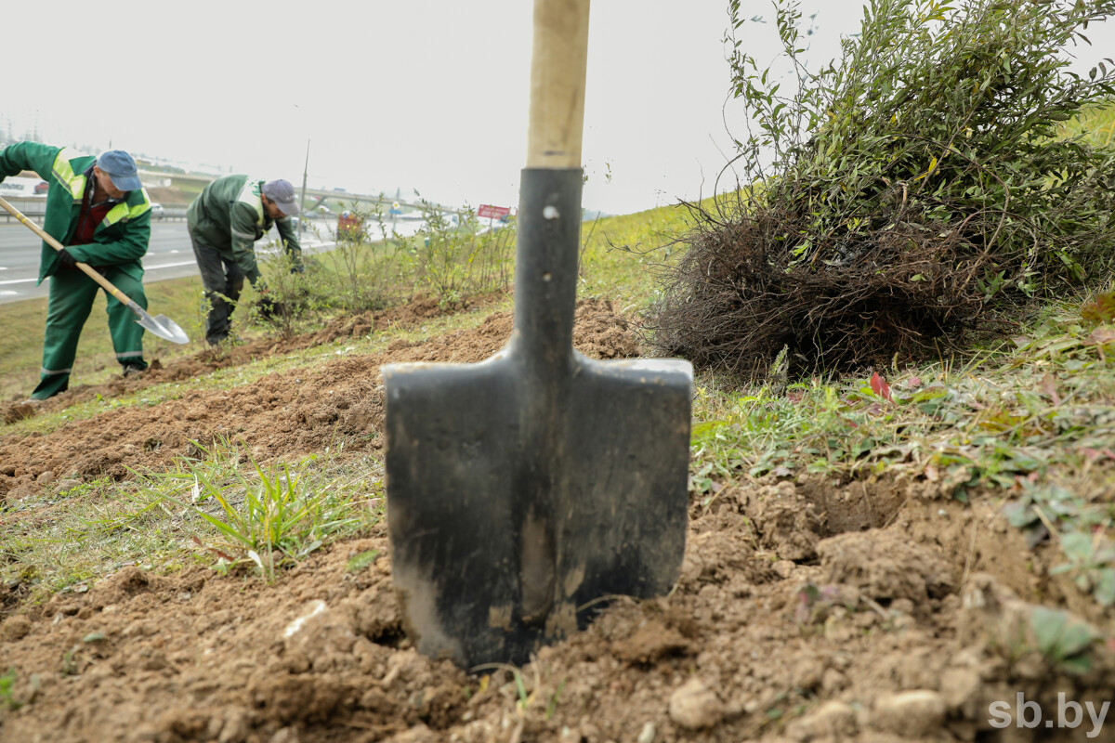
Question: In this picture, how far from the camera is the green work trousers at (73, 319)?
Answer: Around 4.38 meters.

